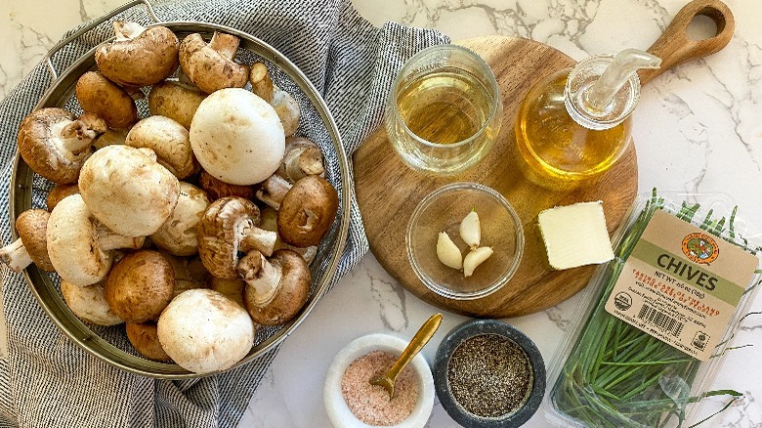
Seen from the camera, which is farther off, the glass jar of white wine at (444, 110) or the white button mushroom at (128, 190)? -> My answer is the glass jar of white wine.
